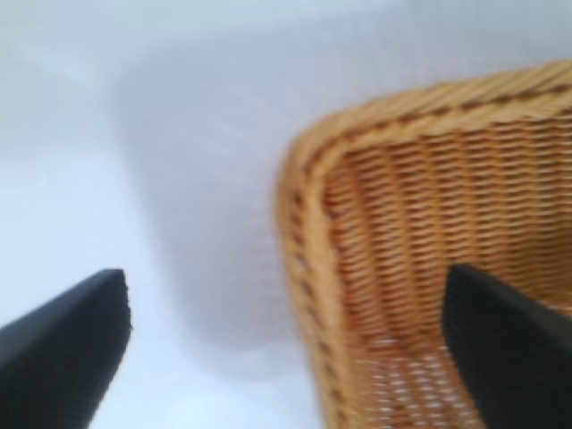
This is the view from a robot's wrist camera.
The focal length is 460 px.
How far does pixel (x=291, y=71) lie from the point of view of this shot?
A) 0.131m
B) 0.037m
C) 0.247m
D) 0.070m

C) 0.247m

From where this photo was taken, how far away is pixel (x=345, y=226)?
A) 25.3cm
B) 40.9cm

A) 25.3cm

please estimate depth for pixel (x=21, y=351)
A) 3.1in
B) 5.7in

A) 3.1in

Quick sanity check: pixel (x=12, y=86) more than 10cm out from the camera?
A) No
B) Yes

B) Yes

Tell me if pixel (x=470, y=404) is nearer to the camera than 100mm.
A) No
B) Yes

A) No

